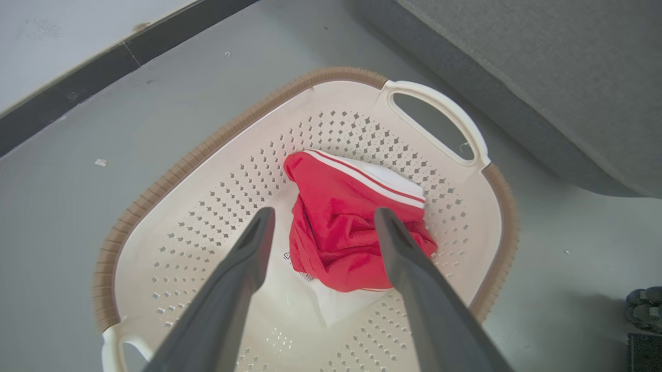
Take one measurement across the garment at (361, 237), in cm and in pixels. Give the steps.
True size ≈ 13.1 cm
Endpoints: (357, 161), (365, 289)
Size in pixels = √((365 - 357)² + (289 - 161)²) = 128 px
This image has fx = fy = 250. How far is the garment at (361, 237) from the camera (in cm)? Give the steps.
Depth = focal length · true size / size in pixels = 250 · 13.1 / 128 = 25.6 cm
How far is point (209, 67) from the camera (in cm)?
39.0
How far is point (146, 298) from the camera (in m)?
0.18
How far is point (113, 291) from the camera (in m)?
0.16
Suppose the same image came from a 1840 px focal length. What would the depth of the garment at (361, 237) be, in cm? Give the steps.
Depth = focal length · true size / size in pixels = 1840 · 13.1 / 128 = 188.3 cm
